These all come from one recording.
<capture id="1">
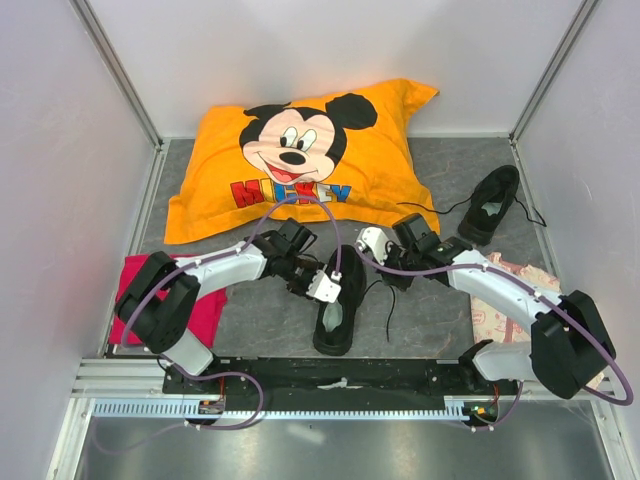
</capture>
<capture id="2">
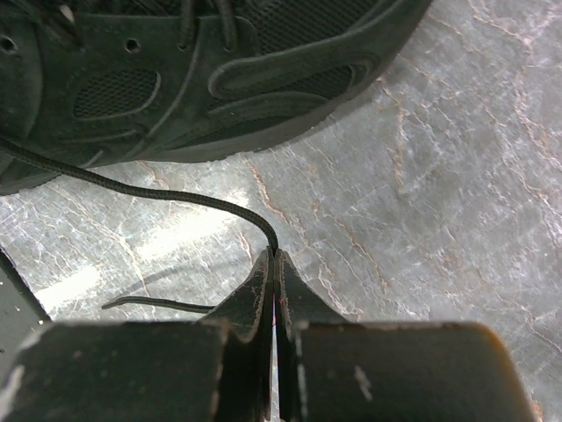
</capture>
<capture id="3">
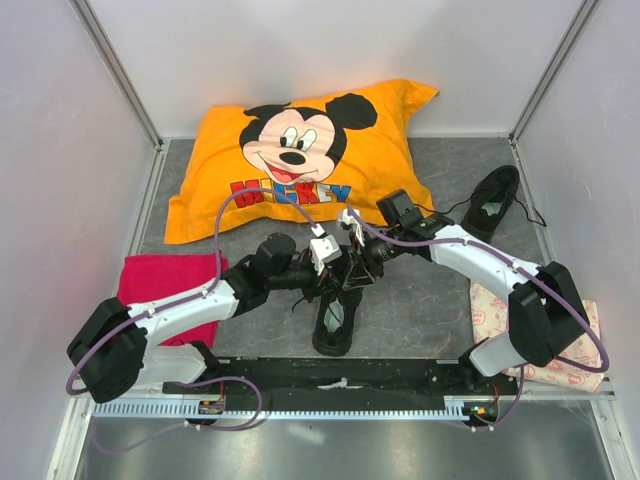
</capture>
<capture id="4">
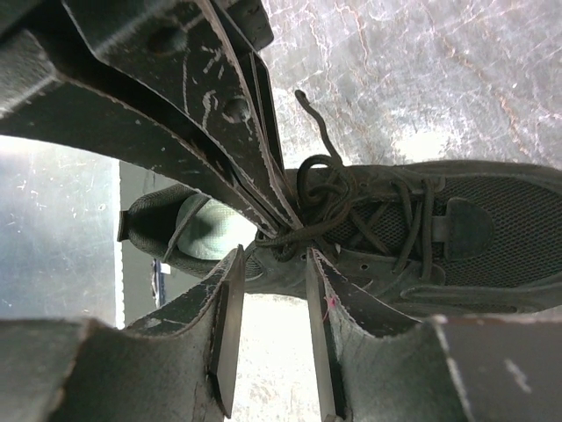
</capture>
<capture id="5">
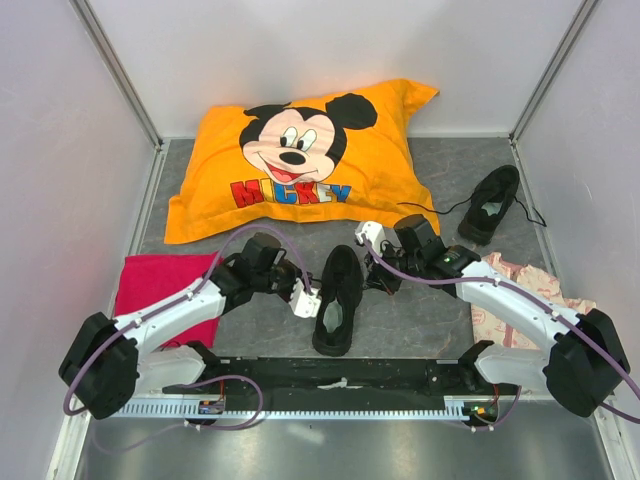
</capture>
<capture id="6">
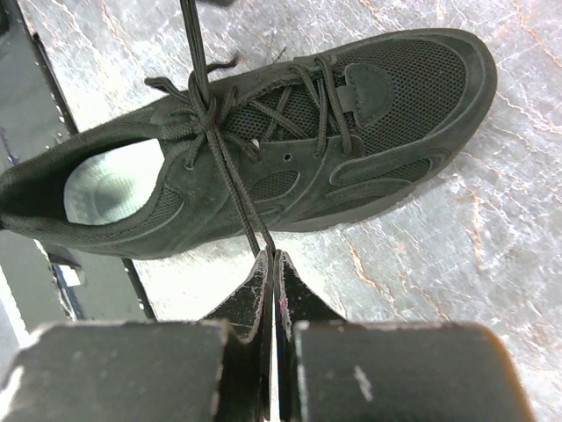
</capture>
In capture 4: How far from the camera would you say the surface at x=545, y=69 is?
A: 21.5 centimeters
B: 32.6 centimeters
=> A
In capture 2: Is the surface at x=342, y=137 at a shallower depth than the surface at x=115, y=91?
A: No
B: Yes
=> A
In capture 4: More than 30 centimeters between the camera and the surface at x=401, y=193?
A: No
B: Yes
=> A
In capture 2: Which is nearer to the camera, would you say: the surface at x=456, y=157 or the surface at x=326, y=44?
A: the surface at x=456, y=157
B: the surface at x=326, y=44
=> B
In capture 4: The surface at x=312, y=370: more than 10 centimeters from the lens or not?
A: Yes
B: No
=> A
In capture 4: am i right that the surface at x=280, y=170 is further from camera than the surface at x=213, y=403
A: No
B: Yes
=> B
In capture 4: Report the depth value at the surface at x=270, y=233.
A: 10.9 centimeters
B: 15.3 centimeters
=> B
